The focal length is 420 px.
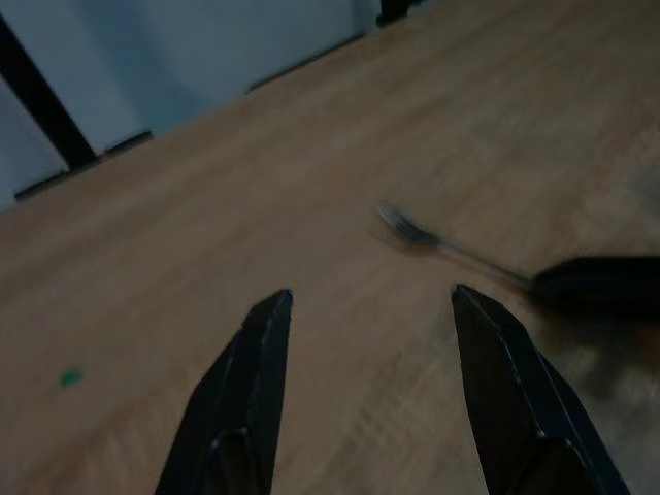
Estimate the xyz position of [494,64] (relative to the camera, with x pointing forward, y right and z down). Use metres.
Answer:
(0.487, 0.189, -0.213)

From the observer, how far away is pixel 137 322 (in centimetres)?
29.2

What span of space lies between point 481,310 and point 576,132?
35.3 centimetres

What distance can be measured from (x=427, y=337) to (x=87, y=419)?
0.682ft

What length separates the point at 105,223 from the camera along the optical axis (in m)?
0.382

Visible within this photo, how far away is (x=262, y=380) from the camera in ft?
0.255

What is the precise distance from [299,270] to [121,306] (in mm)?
134

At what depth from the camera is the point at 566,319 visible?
243 millimetres

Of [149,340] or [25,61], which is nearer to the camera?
[149,340]

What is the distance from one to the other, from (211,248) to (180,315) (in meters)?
0.065

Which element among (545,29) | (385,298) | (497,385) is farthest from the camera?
(545,29)

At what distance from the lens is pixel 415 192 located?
34.5 cm

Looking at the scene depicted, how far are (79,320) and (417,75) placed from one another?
42.9cm

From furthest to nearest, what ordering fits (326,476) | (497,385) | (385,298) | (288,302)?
1. (385,298)
2. (326,476)
3. (288,302)
4. (497,385)

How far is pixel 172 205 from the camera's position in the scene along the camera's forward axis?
1.265 feet

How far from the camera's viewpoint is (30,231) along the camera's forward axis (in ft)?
1.280

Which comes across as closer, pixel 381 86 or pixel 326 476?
pixel 326 476

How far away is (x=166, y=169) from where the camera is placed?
1.417ft

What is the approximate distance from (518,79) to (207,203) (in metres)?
0.355

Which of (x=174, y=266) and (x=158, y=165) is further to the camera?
(x=158, y=165)

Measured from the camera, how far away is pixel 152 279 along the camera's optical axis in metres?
0.320

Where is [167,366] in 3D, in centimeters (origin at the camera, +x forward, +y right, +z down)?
(26.3, -10.6, 7.7)

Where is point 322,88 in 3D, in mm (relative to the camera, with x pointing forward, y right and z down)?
(508, -14, -193)
